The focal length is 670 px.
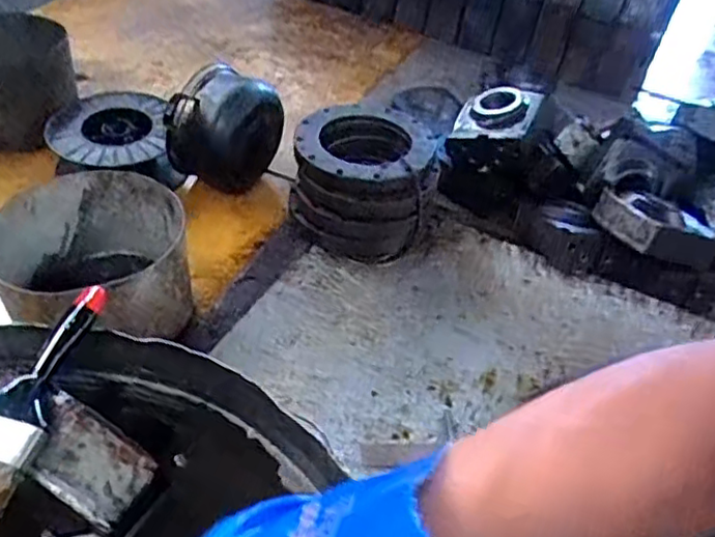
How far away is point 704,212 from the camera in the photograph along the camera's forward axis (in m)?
1.357

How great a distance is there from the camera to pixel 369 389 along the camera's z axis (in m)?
1.060

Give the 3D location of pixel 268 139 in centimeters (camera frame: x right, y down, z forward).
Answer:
(-17.0, -24.8, 129.4)

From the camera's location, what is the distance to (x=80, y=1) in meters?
1.814

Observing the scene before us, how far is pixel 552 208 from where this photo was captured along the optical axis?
1423mm

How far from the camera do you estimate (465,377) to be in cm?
111.6

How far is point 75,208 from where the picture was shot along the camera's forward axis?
111.5 centimetres

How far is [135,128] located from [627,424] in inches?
48.90

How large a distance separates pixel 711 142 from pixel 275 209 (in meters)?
1.092

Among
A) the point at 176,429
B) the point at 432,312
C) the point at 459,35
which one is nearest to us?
the point at 176,429

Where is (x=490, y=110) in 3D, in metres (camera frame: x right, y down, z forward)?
(0.295, -0.350, 1.490)

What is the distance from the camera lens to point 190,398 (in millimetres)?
602

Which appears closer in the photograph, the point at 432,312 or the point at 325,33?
the point at 432,312

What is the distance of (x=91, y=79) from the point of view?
1647mm

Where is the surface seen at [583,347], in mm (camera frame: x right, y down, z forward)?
(404, 141, 1201)

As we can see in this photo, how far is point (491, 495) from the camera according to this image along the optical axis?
0.972 feet

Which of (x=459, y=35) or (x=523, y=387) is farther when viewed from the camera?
(x=459, y=35)

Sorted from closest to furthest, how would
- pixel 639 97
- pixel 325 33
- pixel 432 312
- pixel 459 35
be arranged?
pixel 432 312
pixel 325 33
pixel 459 35
pixel 639 97

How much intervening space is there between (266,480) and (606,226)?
3.104 feet

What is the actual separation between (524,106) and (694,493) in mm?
1306

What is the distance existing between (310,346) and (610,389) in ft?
2.628

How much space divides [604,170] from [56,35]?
46.56 inches

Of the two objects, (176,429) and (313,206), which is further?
(313,206)
